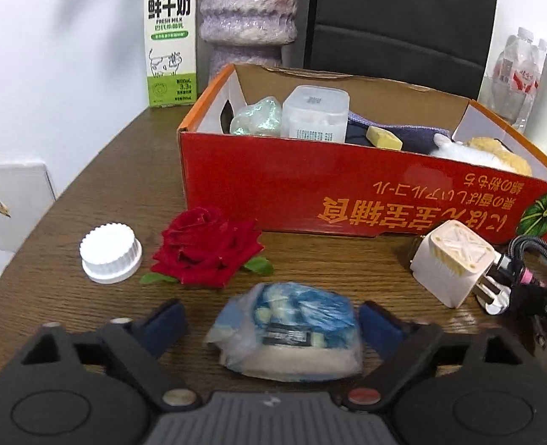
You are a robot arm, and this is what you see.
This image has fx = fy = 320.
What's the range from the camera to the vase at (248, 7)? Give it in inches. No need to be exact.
Maybe 12 inches.
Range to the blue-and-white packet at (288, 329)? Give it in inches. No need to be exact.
Approximately 5 inches.
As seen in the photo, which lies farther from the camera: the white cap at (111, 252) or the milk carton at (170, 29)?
The milk carton lies farther out.
